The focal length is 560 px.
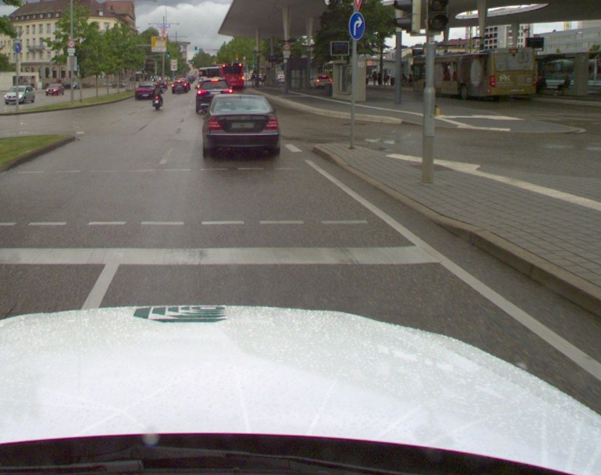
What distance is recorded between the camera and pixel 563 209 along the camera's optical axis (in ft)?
23.0

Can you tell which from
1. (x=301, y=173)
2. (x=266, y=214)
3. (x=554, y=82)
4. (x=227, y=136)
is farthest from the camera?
(x=554, y=82)

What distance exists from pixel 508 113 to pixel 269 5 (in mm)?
26280

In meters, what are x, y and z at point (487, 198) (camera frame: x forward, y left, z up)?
(7.60, -2.18, 0.53)

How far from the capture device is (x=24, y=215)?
6.47 metres

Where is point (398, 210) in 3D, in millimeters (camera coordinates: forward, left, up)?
(7232, -1091, 359)

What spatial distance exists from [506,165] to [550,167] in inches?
32.5

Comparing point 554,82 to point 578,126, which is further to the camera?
point 554,82

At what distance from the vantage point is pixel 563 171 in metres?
9.81

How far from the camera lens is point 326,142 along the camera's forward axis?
43.4 ft

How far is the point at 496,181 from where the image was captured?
8.71 m

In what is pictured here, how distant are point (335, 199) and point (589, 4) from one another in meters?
50.4

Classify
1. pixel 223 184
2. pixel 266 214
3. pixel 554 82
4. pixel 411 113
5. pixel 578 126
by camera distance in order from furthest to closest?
pixel 554 82 > pixel 411 113 > pixel 578 126 > pixel 223 184 > pixel 266 214

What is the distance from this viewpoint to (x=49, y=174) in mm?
9378

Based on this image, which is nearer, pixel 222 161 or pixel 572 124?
pixel 222 161

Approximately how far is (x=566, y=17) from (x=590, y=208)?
203ft

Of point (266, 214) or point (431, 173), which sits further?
point (431, 173)

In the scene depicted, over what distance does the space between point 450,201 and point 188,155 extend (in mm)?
5953

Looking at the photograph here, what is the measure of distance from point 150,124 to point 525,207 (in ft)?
52.9

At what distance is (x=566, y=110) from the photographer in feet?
80.9

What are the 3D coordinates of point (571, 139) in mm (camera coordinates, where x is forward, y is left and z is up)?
(15293, -6396, 2510)

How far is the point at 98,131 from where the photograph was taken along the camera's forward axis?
701 inches

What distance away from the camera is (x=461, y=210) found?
23.0 ft
